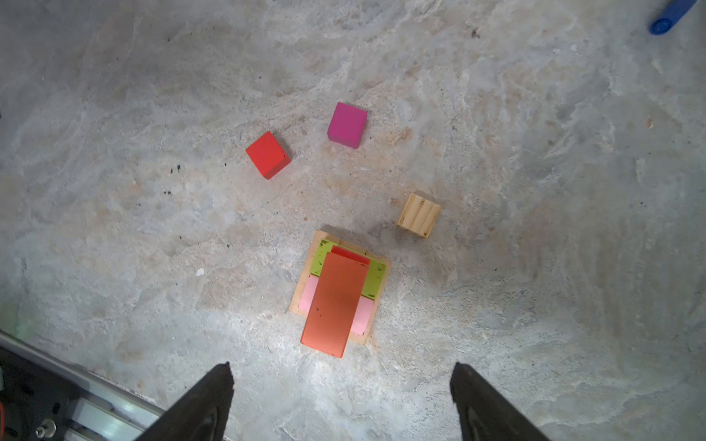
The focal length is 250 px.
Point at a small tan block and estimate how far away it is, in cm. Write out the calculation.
Pixel: (419, 215)
Edge pixels: (411, 232), (426, 199)
Apparent size = √((426 − 411)² + (232 − 199)²) = 36 px
Physical size ≈ 3.1 cm
Depth = focal length × physical size ÷ apparent size = 250 × 3.1 ÷ 36 = 21.5 cm
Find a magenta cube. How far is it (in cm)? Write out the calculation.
Pixel: (346, 124)
Edge pixels: (331, 120), (363, 130)
Apparent size = √((363 − 331)² + (130 − 120)²) = 34 px
Physical size ≈ 3.2 cm
Depth = focal length × physical size ÷ apparent size = 250 × 3.2 ÷ 34 = 23.5 cm
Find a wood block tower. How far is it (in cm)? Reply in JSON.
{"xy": [335, 301], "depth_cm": 16.3}
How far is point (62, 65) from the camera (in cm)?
27.2
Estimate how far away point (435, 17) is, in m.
0.247
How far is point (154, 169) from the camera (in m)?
0.259
